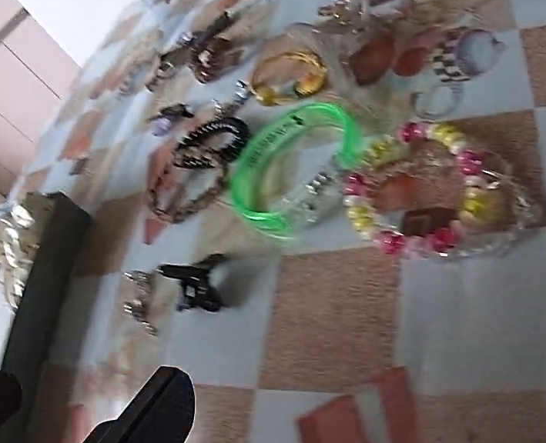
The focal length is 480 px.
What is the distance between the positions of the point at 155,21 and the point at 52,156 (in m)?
0.207

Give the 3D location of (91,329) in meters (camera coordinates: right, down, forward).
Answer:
(-0.126, 0.070, 0.299)

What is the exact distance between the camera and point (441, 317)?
0.571ft

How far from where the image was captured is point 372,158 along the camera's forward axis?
0.745ft

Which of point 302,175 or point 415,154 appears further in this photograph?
point 302,175

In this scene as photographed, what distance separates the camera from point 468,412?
149 mm

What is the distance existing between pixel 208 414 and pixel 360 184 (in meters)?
0.132

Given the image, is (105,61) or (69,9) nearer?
(105,61)

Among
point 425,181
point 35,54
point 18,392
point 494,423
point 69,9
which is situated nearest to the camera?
point 494,423

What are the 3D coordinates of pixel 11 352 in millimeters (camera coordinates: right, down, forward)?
(-191, 87, 290)

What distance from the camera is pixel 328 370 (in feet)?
0.623

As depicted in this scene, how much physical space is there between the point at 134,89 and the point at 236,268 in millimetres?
291

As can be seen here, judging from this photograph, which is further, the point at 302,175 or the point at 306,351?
the point at 302,175

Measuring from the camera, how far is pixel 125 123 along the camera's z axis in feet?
1.401

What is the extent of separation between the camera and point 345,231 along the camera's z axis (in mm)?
223

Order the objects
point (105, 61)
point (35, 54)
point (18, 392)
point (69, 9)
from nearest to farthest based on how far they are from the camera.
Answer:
point (18, 392), point (105, 61), point (69, 9), point (35, 54)

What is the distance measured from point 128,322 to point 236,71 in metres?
0.206

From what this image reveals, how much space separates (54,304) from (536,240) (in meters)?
0.321

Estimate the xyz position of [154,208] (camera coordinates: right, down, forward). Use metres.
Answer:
(-0.083, -0.009, 0.323)

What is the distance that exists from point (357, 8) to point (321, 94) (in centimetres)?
6.2

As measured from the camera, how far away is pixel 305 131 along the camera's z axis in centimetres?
27.7

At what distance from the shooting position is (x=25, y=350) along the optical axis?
0.299 meters

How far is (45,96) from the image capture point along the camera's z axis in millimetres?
1234
